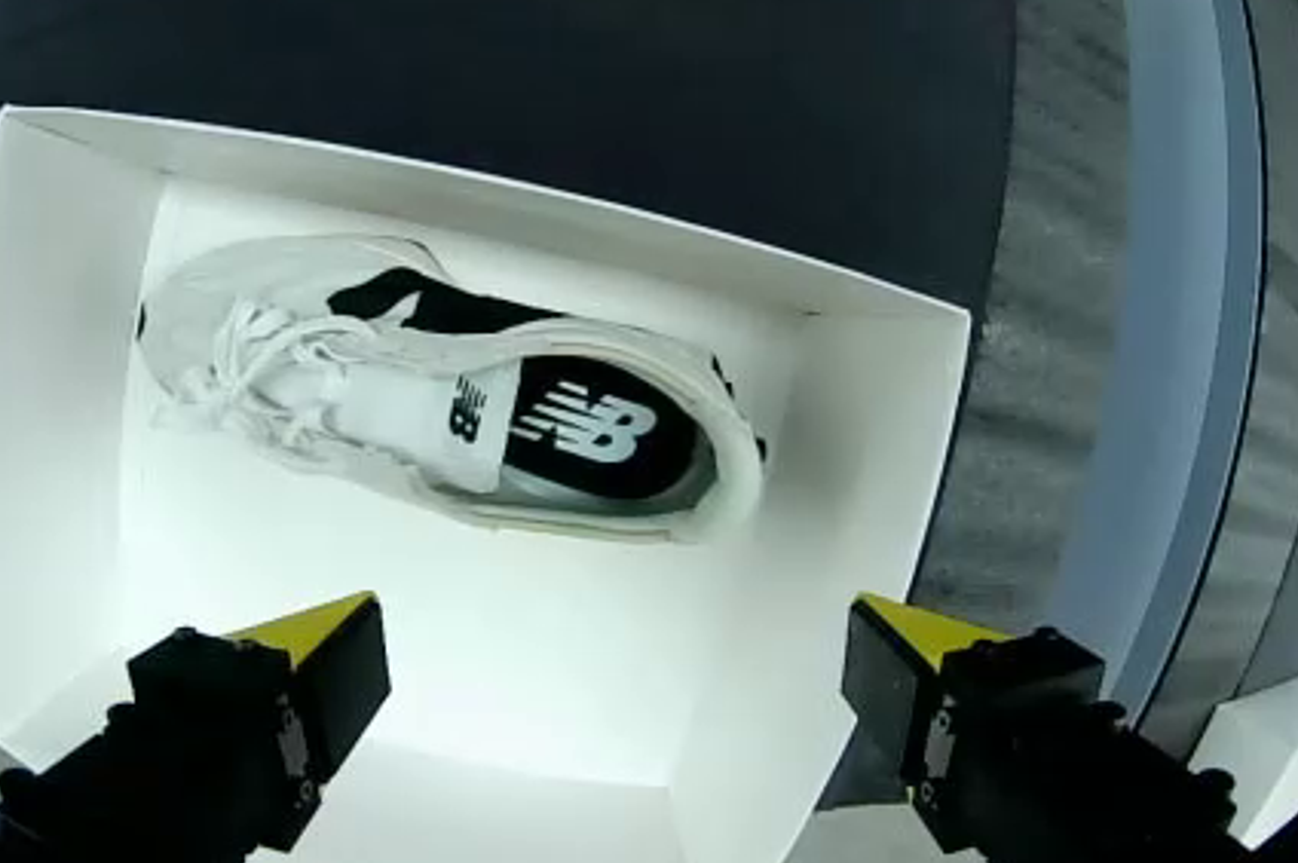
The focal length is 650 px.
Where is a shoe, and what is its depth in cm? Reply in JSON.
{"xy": [506, 414], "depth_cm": 22.5}
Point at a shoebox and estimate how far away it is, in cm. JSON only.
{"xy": [601, 751], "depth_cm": 33.2}
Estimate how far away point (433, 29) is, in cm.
30.3
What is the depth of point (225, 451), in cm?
30.4
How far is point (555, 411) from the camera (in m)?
0.278
